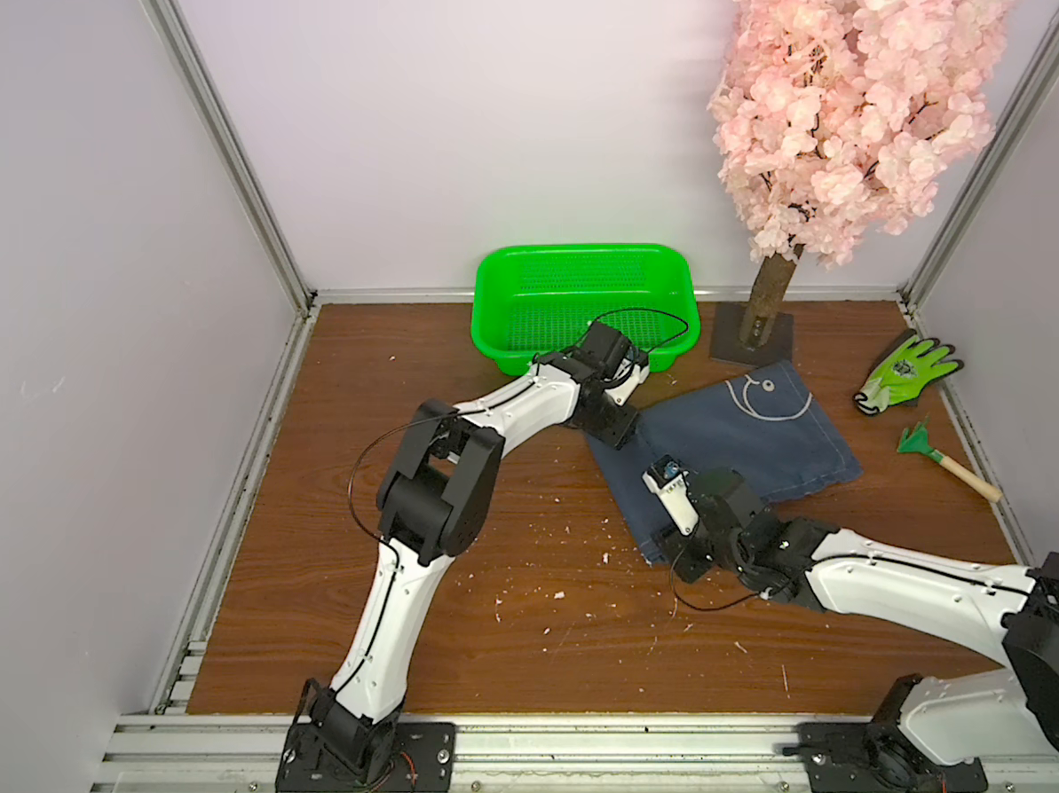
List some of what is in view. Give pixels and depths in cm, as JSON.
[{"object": "green work glove", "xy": [910, 367], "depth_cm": 109.7}, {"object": "pink artificial blossom tree", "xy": [857, 44], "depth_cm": 66.9}]
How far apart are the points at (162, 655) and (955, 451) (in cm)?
120.2
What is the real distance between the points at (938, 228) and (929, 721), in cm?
83.2
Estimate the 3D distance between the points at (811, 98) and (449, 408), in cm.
52.6
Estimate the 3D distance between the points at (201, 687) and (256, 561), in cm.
16.9
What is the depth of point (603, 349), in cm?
85.0
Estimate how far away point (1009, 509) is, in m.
1.00
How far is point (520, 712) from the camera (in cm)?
78.2
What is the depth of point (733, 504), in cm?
66.2
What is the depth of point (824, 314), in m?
1.21
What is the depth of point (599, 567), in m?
0.90
